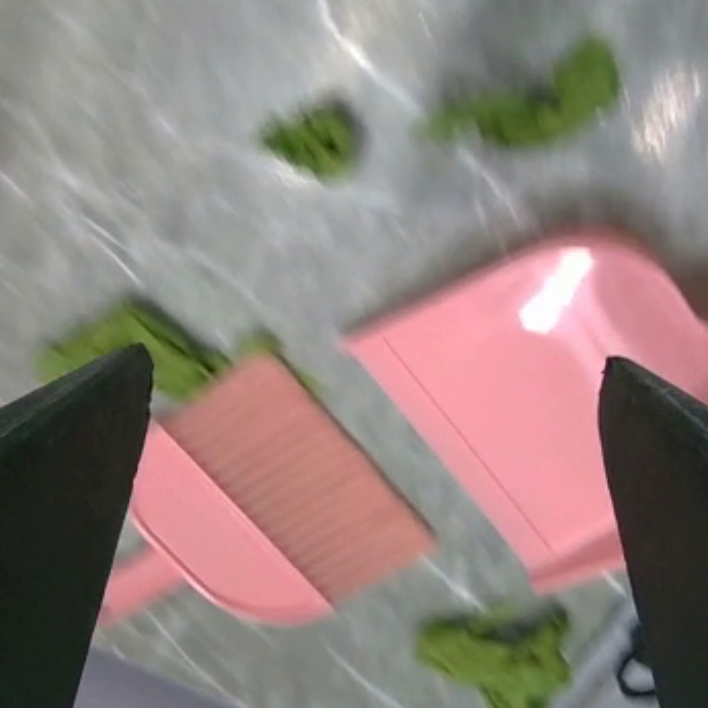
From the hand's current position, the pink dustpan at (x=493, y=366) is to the right.
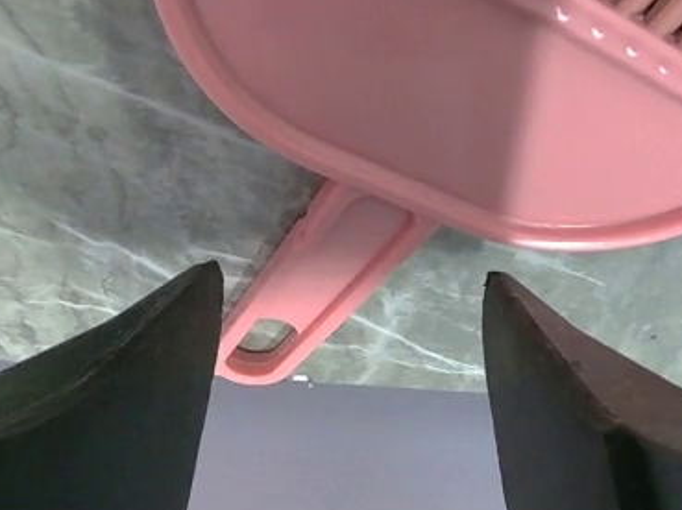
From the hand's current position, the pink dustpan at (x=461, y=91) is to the right.
